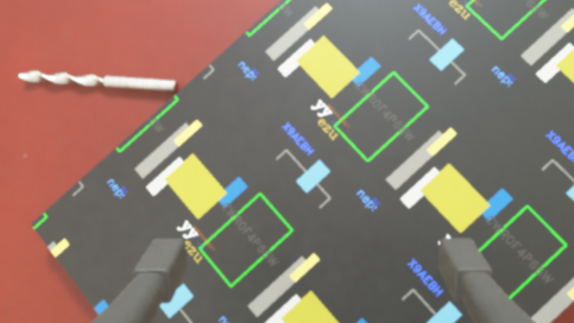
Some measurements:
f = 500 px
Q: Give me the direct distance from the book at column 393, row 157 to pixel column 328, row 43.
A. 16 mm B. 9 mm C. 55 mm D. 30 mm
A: C
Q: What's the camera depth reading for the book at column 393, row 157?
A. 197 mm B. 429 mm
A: A
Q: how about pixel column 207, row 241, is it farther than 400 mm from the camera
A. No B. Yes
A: A
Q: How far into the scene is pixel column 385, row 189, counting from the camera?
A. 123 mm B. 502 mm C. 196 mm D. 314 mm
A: C
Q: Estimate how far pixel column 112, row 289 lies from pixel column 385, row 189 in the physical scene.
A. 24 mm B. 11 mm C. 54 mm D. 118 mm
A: D
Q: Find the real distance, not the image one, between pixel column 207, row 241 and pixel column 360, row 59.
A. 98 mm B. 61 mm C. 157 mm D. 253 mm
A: A
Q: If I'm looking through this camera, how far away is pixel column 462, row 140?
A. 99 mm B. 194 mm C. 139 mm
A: B
